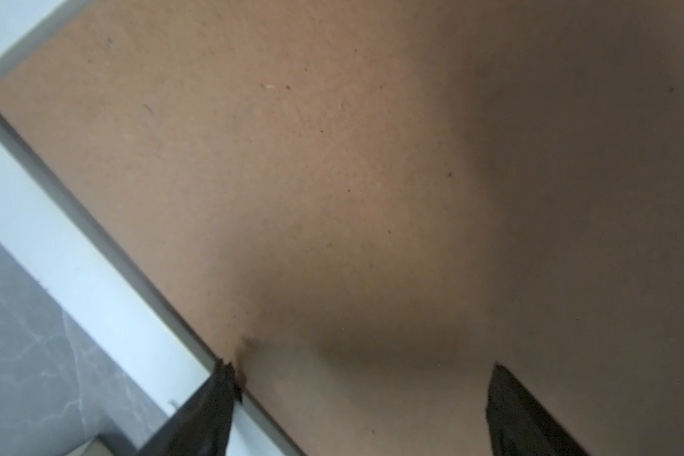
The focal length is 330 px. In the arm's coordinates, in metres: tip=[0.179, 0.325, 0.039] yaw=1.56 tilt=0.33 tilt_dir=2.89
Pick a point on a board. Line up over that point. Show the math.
Board: pixel (325, 139)
Spot straight below the gripper: (352, 358)
Error right in the image ≈ -0.008 m
Error up in the image ≈ 0.064 m
Image right, in the arm's axes = (cos(yaw), sin(yaw)) = (cos(1.56), sin(1.56)) = (0.011, 1.000)
Image up, in the arm's axes = (-sin(yaw), cos(yaw)) = (-1.000, 0.011)
Move = error right × image right + error up × image up = -0.008 × (0.011, 1.000) + 0.064 × (-1.000, 0.011) = (-0.064, -0.007) m
Target = tip + move = (0.179, 0.325) + (-0.064, -0.007) = (0.115, 0.318) m
Length of the move = √((-0.064)² + (-0.007)²) = 0.064 m
Lined up before moving (within 0.02 m)? 0.064 ≥ 0.02, so no
